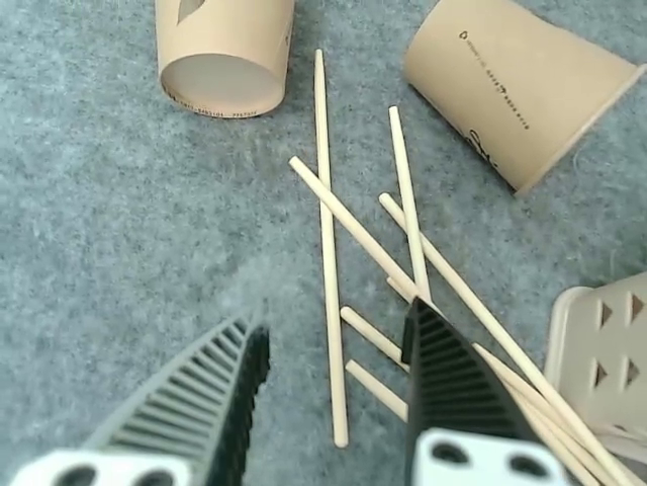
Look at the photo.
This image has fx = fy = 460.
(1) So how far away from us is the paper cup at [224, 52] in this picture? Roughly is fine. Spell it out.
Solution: Eighteen centimetres
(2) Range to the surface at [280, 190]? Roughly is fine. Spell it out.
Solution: Twenty-one centimetres
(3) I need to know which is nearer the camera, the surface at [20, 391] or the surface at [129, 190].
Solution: The surface at [20, 391]
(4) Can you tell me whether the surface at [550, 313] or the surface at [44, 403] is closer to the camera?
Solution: The surface at [44, 403]
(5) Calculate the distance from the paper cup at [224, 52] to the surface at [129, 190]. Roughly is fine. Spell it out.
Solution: Seven centimetres
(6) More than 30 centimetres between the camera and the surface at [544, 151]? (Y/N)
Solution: N
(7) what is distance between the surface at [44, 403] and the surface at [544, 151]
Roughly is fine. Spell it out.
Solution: Twenty-two centimetres
